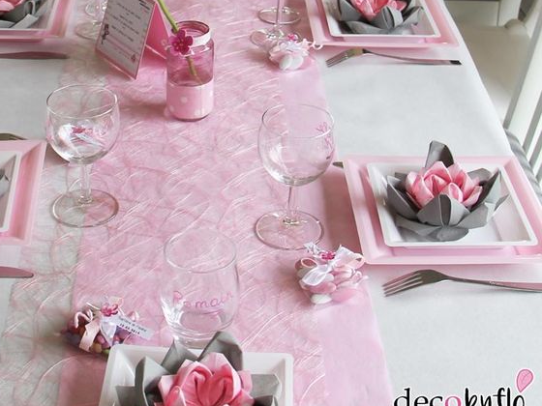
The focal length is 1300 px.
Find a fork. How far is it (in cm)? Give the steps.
Location: (385, 55)
Edge pixels: (329, 58), (460, 61)
Span in the image = √((460 − 329)² + (61 − 58)²) = 131 px
Actual span ≈ 18.5 cm
Distance from the camera = focal length × actual span ÷ span in the image = 1300 × 18.5 ÷ 131 = 183.6 cm
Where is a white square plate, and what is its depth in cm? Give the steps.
Location: (475, 238)
Edge pixels: (376, 201), (531, 228)
Span in the image = √((531 − 376)² + (228 − 201)²) = 157 px
Actual span ≈ 18.2 cm
Distance from the camera = focal length × actual span ÷ span in the image = 1300 × 18.2 ÷ 157 = 150.7 cm
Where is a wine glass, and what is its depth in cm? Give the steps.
Location: (294, 168)
Edge pixels: (286, 247), (300, 104)
Span in the image = √((300 − 286)² + (247 − 104)²) = 144 px
Actual span ≈ 16.5 cm
Distance from the camera = focal length × actual span ÷ span in the image = 1300 × 16.5 ÷ 144 = 149.0 cm
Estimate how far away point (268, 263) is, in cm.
148.4
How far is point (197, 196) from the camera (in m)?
1.577
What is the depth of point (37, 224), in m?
1.534
